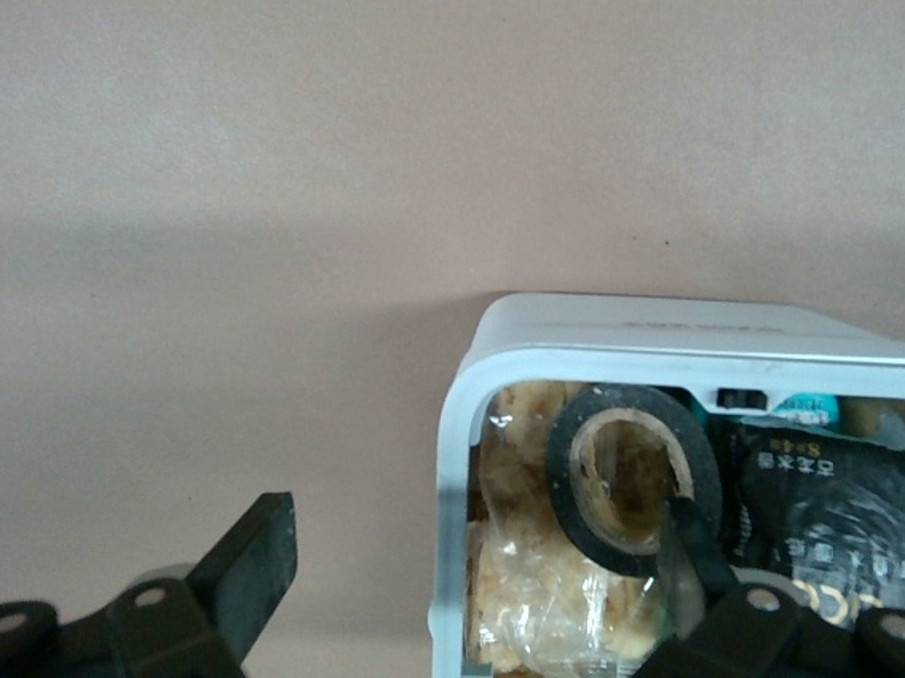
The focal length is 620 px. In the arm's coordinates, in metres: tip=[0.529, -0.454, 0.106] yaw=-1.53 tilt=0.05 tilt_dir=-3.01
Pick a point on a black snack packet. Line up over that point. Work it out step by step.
Black snack packet: at (830, 527)
Going straight down, the gripper lands at: (476, 535)
Offset right in the image: about 0.093 m
Offset up in the image: about 0.002 m
Image right, in the arm's axes = (cos(yaw), sin(yaw)) = (cos(-1.53), sin(-1.53)) = (0.041, -0.999)
Image up, in the arm's axes = (-sin(yaw), cos(yaw)) = (0.999, 0.041)
Move = offset right * image right + offset up * image up = 0.093 * (0.041, -0.999) + 0.002 * (0.999, 0.041) = (0.006, -0.093) m
Goal = tip + move = (0.529, -0.454) + (0.006, -0.093) = (0.535, -0.547) m
Length of the move = sqrt(0.006^2 + (-0.093)^2) = 0.093 m
Lined up to begin with (within 0.02 m)? 0.093 >= 0.02, so no
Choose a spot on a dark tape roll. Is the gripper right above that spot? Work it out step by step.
Dark tape roll: at (573, 501)
Going straight down, the gripper lands at: (476, 535)
Offset right in the image: about 0.027 m
Offset up in the image: about 0.004 m
Image right, in the arm's axes = (cos(yaw), sin(yaw)) = (cos(-1.53), sin(-1.53)) = (0.041, -0.999)
Image up, in the arm's axes = (-sin(yaw), cos(yaw)) = (0.999, 0.041)
Move = offset right * image right + offset up * image up = 0.027 * (0.041, -0.999) + 0.004 * (0.999, 0.041) = (0.005, -0.027) m
Goal = tip + move = (0.529, -0.454) + (0.005, -0.027) = (0.534, -0.481) m
Length of the move = sqrt(0.005^2 + (-0.027)^2) = 0.027 m
Lined up (within 0.02 m)? 0.027 >= 0.02, so no
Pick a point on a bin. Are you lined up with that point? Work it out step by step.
Bin: at (457, 455)
Going straight down, the gripper lands at: (476, 535)
Offset right in the image: about -0.003 m
Offset up in the image: about 0.026 m
Image right, in the arm's axes = (cos(yaw), sin(yaw)) = (cos(-1.53), sin(-1.53)) = (0.041, -0.999)
Image up, in the arm's axes = (-sin(yaw), cos(yaw)) = (0.999, 0.041)
Move = offset right * image right + offset up * image up = -0.003 * (0.041, -0.999) + 0.026 * (0.999, 0.041) = (0.026, 0.004) m
Goal = tip + move = (0.529, -0.454) + (0.026, 0.004) = (0.555, -0.450) m
Length of the move = sqrt(0.026^2 + 0.004^2) = 0.026 m
Lined up (within 0.02 m)? 0.026 >= 0.02, so no
